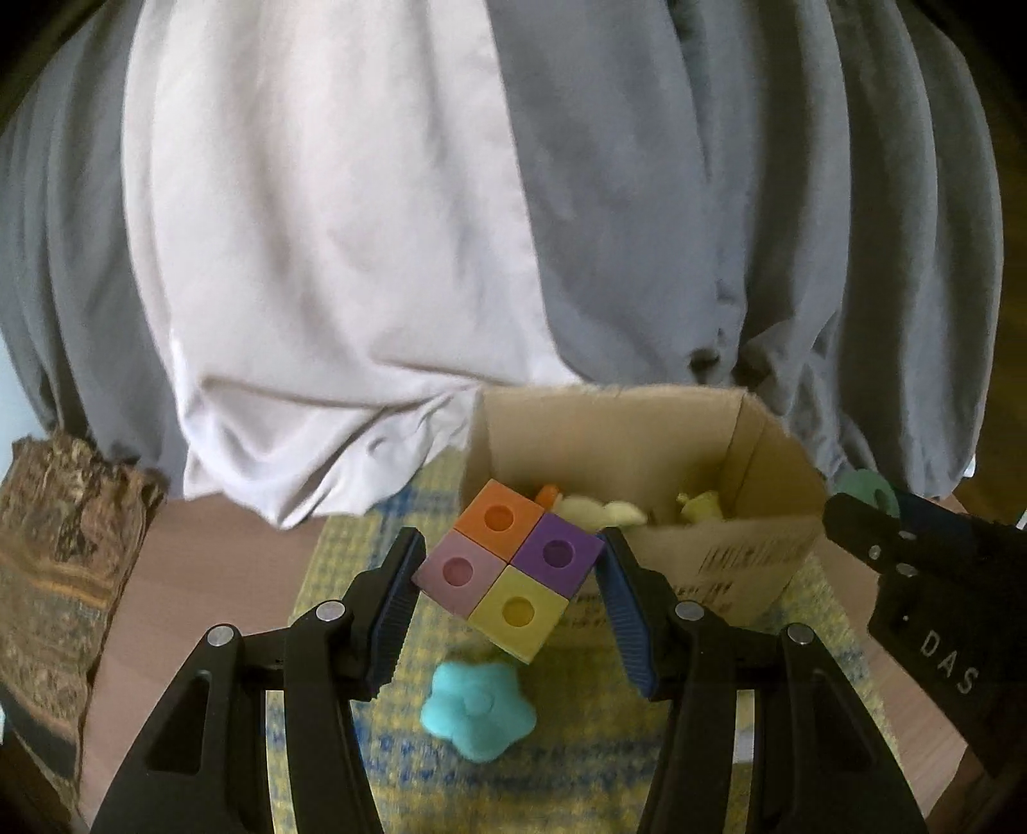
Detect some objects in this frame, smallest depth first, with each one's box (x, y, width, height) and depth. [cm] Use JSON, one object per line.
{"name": "orange toy", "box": [453, 480, 91, 83], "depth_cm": 11.1}
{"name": "turquoise flower toy", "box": [420, 661, 117, 102], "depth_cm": 21.8}
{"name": "pale yellow toy", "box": [551, 493, 97, 41], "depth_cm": 30.7}
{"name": "pale yellow toy", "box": [677, 490, 47, 34], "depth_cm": 32.8}
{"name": "cardboard box", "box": [462, 386, 363, 259], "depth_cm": 33.0}
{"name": "orange toy", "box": [535, 484, 26, 27], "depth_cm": 34.8}

